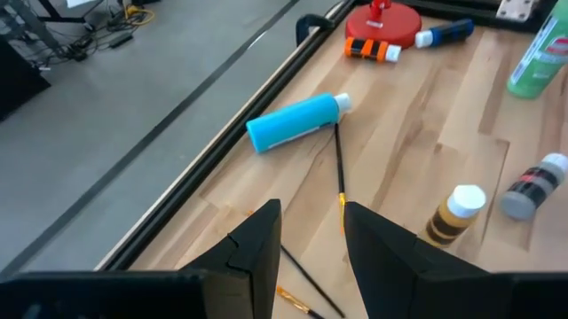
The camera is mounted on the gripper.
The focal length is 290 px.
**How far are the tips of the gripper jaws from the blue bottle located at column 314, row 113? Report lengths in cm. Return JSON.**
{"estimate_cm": 33.0}

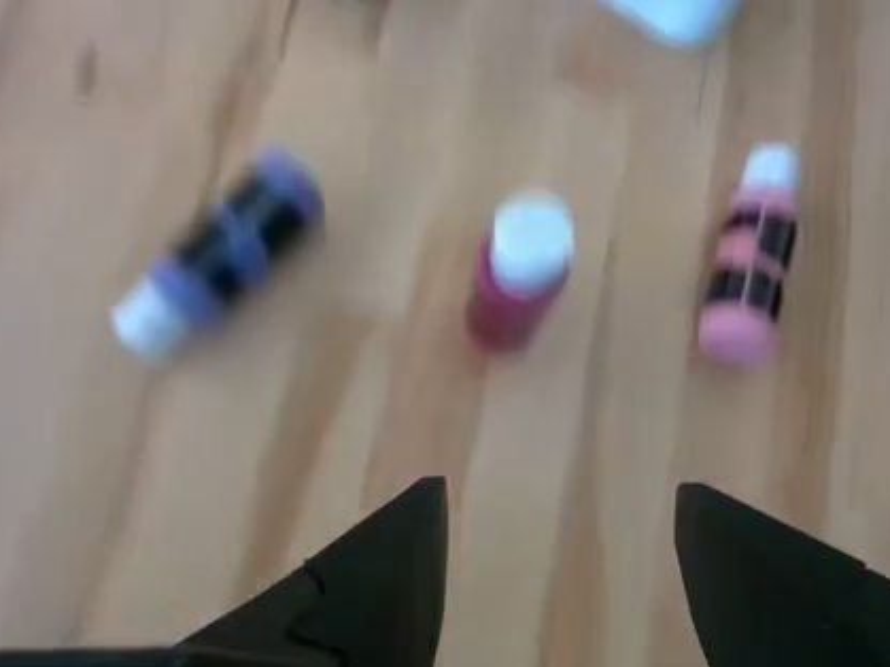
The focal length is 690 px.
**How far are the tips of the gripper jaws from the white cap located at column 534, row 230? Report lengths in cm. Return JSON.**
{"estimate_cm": 13.7}

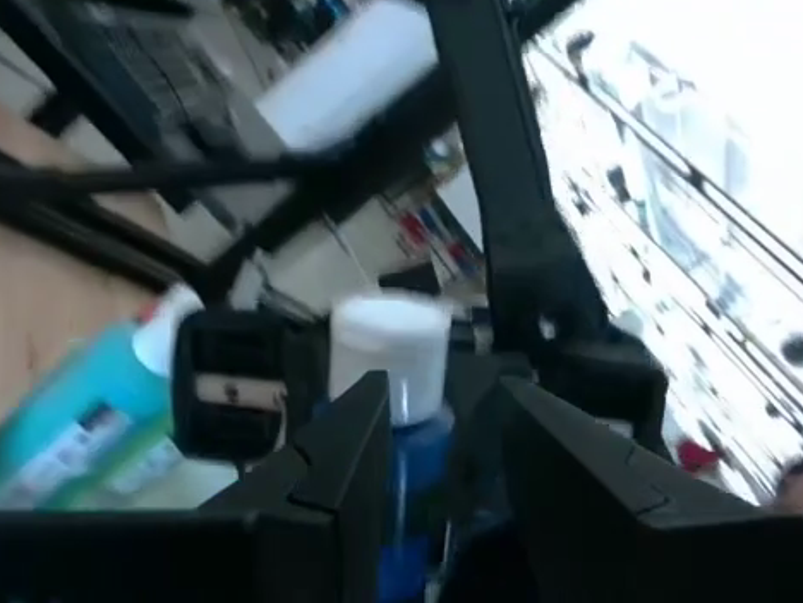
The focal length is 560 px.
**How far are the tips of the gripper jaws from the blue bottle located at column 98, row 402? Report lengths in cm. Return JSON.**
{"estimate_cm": 22.1}

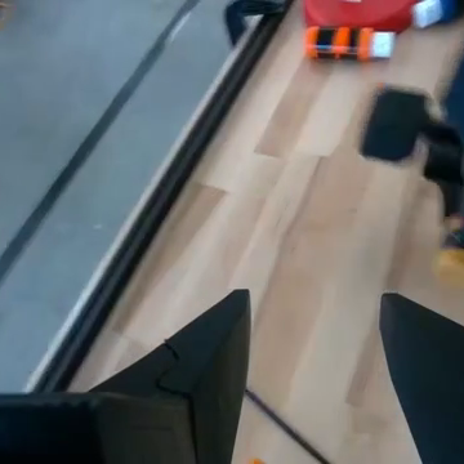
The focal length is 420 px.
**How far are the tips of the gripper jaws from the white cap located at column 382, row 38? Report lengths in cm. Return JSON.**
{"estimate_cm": 43.9}

